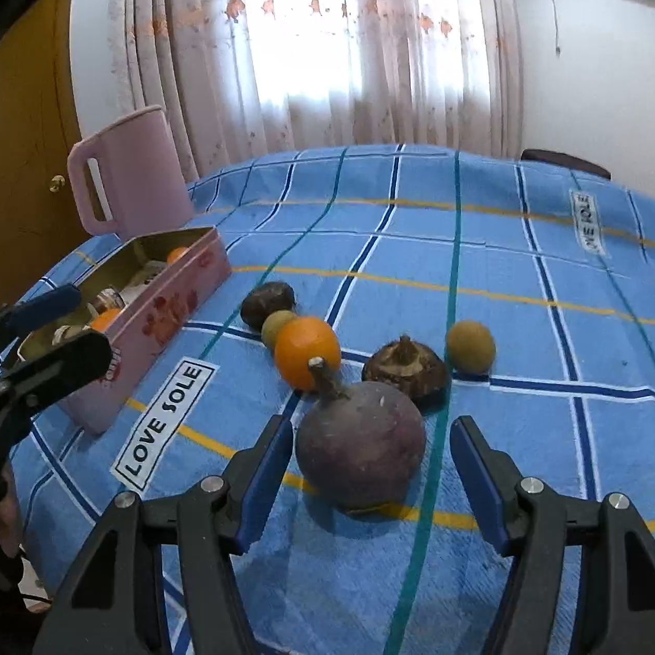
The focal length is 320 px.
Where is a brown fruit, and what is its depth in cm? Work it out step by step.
Location: (407, 368)
Opposite edges: (375, 353), (446, 388)
Span in pixels = √((446 - 375)² + (388 - 353)²) = 79 px
Physical span ≈ 3.9 cm
Depth = focal length · physical span / span in pixels = 320 · 3.9 / 79 = 15.8 cm
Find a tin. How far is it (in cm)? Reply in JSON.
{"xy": [159, 303], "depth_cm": 19.7}
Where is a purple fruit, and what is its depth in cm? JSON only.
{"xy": [361, 443], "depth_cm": 9.9}
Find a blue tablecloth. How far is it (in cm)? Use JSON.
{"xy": [547, 272], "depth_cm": 23.3}
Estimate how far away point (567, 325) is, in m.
0.18
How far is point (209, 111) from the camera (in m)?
0.76
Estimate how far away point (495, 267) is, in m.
0.24
